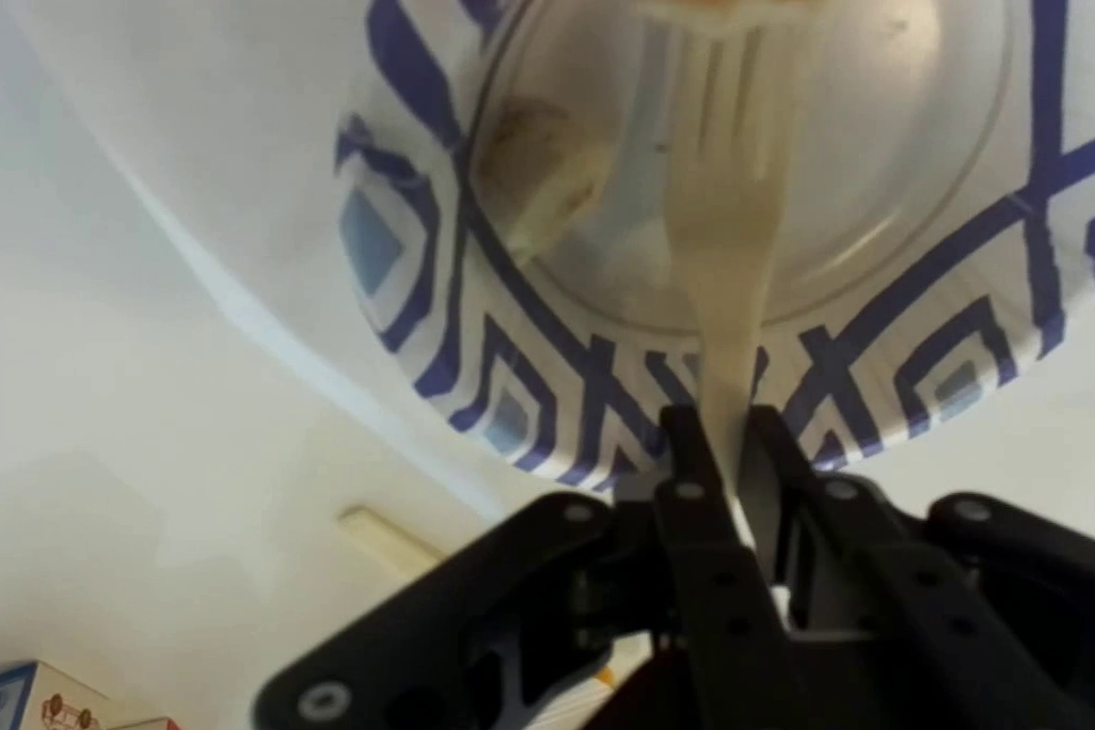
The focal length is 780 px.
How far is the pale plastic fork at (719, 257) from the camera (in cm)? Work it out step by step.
Physical size ~ 2.1 cm
Opposite edges: (672, 255), (772, 261)
Apparent size = sqrt((772 - 672)**2 + (261 - 255)**2) = 100 px
Depth = focal length * physical size / apparent size = 780 * 2.1 / 100 = 16.4 cm
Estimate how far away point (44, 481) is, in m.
0.179
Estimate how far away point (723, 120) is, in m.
0.159
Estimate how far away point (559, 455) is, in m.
0.166
